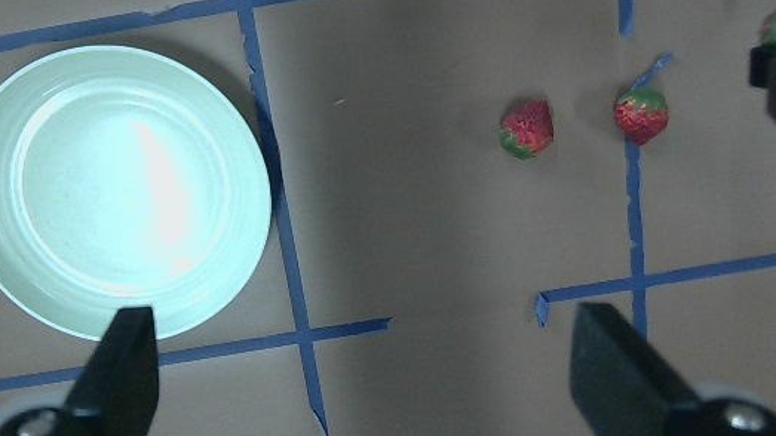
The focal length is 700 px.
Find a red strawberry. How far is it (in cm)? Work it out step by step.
Position in the image: (643, 116)
Edges: (624, 130), (663, 95)
Size in pixels = √((663 − 624)² + (130 − 95)²) = 52 px
Physical size ≈ 3.1 cm
Depth = focal length × physical size ÷ size in pixels = 700 × 3.1 ÷ 52 = 41.7 cm
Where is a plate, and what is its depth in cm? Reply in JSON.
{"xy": [114, 190], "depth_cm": 45.9}
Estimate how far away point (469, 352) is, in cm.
50.1
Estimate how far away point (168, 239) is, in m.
0.467
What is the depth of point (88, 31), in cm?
43.7
